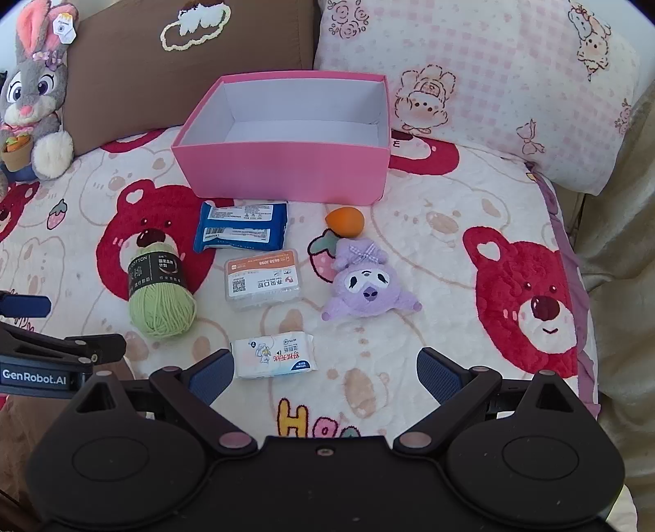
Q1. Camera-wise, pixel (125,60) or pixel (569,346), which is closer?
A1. It looks like pixel (569,346) is nearer.

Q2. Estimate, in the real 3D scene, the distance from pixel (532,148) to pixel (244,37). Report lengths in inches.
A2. Around 21.5 inches, point to point.

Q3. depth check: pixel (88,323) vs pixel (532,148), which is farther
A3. Pixel (532,148) is farther.

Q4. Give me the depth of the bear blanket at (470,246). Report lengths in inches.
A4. 15.1 inches, roughly.

